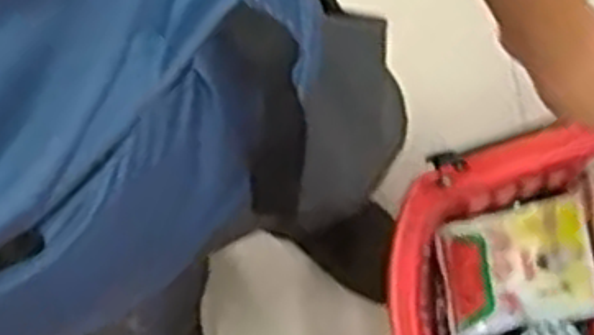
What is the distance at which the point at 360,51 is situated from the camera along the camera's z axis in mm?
593

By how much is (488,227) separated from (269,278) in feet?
1.245

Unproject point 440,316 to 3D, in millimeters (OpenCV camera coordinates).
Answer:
(140, 145, 1025)

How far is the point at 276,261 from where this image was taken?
1.303 m

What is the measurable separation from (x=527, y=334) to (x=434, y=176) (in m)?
0.170

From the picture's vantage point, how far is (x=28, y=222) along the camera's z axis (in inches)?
14.22

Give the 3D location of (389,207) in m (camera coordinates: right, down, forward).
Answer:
(0.115, 0.050, 1.303)

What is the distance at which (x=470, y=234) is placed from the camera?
3.286 ft

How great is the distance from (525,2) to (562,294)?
50.3 cm

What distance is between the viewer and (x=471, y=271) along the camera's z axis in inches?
39.17

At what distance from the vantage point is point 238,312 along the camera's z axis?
4.263 feet

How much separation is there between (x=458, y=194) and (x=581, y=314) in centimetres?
17.2

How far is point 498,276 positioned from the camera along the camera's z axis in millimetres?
980

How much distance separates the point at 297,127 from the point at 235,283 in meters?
0.862

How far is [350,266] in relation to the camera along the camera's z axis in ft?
4.277

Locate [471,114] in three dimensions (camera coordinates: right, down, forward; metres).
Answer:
(0.184, -0.056, 1.095)

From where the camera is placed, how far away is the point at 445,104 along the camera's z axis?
1089mm
